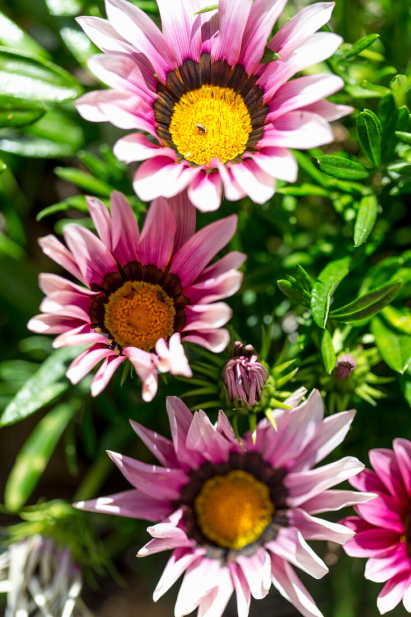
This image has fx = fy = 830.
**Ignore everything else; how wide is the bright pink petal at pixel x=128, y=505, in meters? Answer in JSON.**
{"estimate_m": 0.008}

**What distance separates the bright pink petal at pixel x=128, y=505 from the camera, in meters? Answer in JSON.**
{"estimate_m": 0.265}

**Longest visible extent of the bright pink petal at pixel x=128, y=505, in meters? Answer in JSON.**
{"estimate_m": 0.032}

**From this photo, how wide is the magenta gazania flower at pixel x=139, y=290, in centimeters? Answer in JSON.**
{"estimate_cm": 6.6}

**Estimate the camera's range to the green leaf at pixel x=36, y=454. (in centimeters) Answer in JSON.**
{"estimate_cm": 31.3}

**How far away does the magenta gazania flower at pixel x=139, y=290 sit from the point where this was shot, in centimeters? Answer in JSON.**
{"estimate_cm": 26.0}

